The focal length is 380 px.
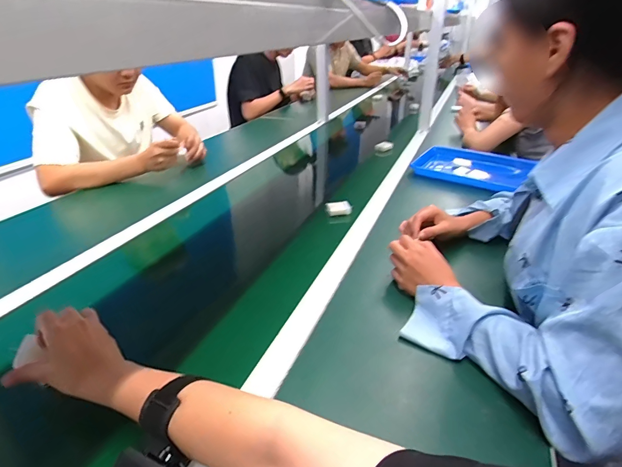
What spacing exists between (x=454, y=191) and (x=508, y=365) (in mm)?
687

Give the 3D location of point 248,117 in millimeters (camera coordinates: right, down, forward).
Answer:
(-336, -619, 2013)

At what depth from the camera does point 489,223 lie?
2.382 feet

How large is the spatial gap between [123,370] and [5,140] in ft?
3.08

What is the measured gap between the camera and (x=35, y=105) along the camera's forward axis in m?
1.03

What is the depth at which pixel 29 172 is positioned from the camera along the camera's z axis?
101.1cm

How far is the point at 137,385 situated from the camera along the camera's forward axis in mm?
370

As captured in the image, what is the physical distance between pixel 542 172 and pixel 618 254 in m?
0.17

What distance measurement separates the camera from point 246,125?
2.03m

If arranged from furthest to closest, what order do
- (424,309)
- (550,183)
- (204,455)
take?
(424,309)
(550,183)
(204,455)

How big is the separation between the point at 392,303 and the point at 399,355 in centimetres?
11.6

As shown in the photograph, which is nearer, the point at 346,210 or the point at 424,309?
the point at 424,309

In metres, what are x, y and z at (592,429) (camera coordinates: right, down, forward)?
(0.276, 0.192, 0.369)

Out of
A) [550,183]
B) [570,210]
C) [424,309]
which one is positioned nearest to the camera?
[570,210]

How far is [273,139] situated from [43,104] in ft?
3.76

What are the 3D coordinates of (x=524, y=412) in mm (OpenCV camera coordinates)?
(243, 204, 428)

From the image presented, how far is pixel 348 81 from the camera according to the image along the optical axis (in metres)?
2.50

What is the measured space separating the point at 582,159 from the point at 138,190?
1.05 metres

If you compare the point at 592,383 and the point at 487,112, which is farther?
the point at 487,112

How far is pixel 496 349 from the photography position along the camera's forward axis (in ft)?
1.52

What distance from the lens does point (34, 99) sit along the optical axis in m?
1.03

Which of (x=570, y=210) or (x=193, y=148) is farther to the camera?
(x=193, y=148)

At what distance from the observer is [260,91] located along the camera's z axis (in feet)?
6.43
